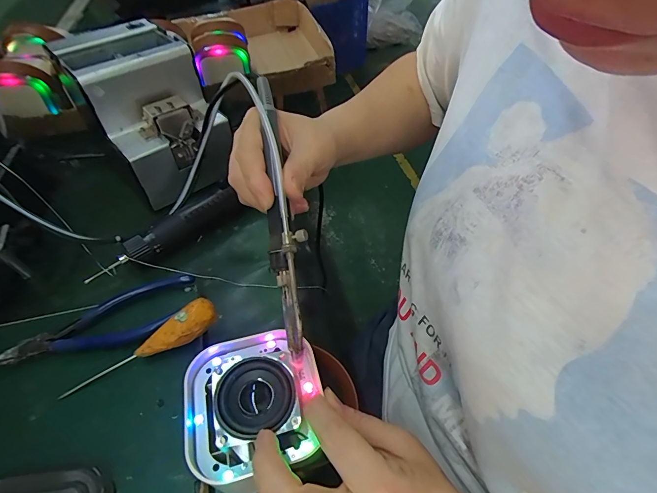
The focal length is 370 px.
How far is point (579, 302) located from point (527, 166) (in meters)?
0.08

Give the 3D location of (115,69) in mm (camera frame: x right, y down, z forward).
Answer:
(-221, -183, 379)

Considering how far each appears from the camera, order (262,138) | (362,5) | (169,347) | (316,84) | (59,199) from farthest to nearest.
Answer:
(362,5)
(316,84)
(59,199)
(169,347)
(262,138)

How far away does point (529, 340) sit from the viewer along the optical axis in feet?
0.57

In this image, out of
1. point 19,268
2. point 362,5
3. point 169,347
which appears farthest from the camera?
point 362,5

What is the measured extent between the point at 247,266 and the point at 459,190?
0.23 m

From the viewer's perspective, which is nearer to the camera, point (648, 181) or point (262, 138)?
point (648, 181)

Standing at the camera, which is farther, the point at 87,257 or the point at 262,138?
the point at 87,257

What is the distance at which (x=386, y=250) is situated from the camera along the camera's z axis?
1343 mm

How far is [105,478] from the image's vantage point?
0.788 feet

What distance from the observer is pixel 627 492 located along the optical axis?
13.9cm

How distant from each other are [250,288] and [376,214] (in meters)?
1.11

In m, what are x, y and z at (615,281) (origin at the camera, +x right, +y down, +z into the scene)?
(0.122, 0.015, 0.155)

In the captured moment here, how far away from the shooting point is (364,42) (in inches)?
91.56

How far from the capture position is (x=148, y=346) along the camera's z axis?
0.29 metres

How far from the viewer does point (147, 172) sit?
0.40m

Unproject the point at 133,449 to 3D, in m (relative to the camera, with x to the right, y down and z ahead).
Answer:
(-0.135, 0.141, 0.255)

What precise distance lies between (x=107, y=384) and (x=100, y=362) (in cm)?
2.1

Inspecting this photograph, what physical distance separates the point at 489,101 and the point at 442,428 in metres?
0.23

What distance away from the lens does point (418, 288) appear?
0.915 feet

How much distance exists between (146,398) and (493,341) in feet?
0.81

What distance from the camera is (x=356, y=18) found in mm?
2289

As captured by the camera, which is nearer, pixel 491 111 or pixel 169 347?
pixel 491 111
